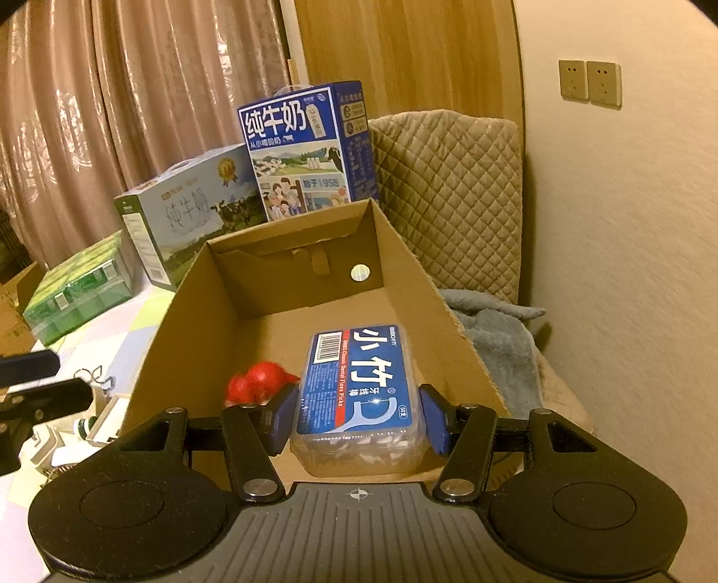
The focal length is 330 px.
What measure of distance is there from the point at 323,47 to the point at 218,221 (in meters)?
0.41

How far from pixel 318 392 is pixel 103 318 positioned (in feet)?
2.16

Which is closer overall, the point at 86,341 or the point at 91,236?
the point at 86,341

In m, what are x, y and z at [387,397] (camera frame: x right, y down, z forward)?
(0.011, 0.032, 0.122)

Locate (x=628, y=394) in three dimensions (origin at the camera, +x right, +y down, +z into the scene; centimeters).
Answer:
(58.1, 18.2, 53.4)

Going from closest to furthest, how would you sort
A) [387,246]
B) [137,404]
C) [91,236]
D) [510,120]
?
[137,404]
[387,246]
[510,120]
[91,236]

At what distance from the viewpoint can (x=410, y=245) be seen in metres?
0.72

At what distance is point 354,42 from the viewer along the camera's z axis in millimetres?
518

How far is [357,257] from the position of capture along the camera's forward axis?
43.0 cm

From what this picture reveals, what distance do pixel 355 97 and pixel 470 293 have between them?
505 millimetres

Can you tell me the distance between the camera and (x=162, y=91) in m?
1.09

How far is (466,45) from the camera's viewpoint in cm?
54.3

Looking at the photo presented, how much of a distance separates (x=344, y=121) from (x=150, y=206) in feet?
1.15

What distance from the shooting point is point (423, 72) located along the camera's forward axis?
57.5 centimetres

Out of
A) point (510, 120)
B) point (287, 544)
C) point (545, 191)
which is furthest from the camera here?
point (545, 191)

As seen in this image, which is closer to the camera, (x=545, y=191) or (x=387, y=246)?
(x=387, y=246)

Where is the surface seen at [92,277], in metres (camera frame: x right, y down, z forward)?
(-0.533, -0.065, 0.514)

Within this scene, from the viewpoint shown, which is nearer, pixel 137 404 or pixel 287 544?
pixel 287 544

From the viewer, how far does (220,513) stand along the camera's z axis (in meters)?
0.05

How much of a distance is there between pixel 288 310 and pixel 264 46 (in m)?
1.34

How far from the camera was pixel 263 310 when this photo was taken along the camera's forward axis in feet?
1.47

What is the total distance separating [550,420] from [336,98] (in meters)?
0.52

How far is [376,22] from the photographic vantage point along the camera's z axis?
1.622 feet
